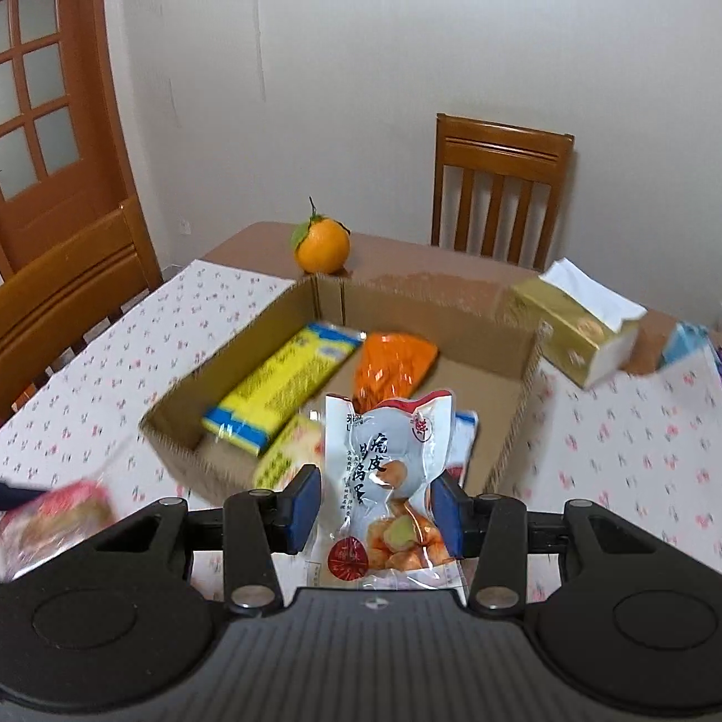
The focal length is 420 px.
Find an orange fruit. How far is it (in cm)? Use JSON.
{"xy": [322, 245], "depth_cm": 53.5}
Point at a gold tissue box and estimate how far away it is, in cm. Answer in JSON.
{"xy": [568, 334], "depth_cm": 39.0}
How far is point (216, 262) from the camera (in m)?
0.62
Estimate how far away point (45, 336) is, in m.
0.48
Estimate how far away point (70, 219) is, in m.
1.48
